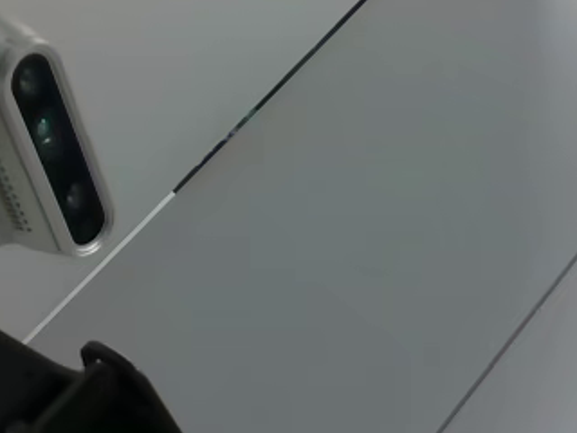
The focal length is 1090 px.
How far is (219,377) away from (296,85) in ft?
1.111

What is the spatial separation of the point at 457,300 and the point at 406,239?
8.2 cm

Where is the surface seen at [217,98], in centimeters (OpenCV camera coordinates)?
(-6.7, -11.1, 103.1)

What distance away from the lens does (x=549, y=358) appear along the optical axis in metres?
0.743

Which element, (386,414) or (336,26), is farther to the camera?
(336,26)

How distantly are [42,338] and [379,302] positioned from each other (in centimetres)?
31.4

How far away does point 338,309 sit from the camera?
85.7cm

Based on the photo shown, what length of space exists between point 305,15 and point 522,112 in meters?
0.261

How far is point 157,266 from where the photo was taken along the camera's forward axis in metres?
0.974

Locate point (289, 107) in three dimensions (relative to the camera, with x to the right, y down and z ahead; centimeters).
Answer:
(0.1, -10.5, 105.3)

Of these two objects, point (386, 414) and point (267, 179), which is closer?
point (386, 414)

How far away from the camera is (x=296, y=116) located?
1.037 metres

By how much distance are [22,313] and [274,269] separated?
0.224 meters

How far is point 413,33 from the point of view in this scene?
1051mm

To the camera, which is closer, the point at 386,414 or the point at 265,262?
the point at 386,414

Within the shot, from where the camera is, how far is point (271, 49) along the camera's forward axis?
1057 mm

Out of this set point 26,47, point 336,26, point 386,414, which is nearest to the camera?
point 26,47

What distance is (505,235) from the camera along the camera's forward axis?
0.840m

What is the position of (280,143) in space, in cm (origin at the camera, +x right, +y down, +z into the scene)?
(-0.8, -6.8, 102.0)

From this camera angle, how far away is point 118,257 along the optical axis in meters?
1.002

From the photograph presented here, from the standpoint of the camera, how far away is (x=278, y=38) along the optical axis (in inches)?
41.73

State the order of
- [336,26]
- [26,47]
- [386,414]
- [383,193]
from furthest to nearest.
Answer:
1. [336,26]
2. [383,193]
3. [386,414]
4. [26,47]

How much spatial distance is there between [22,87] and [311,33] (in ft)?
2.597
